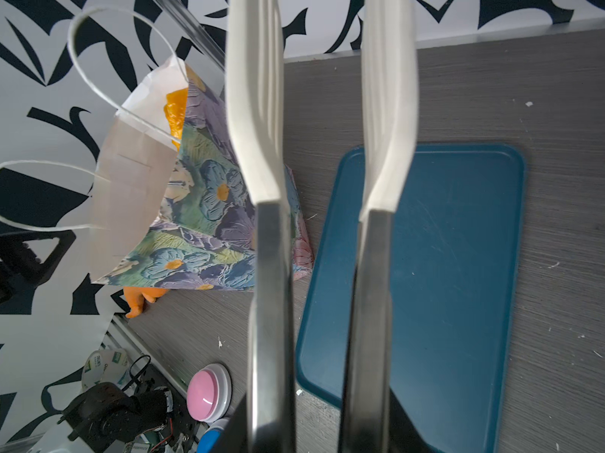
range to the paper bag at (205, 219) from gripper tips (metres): 0.20
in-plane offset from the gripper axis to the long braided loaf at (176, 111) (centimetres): 17 to the left, 7 up
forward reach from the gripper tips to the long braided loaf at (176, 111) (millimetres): 286
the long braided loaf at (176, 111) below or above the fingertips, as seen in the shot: above
